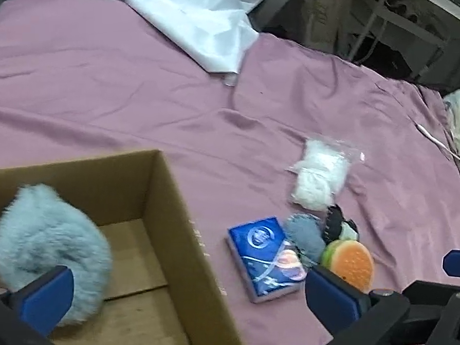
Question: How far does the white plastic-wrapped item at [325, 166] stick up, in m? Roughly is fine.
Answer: 0.04 m

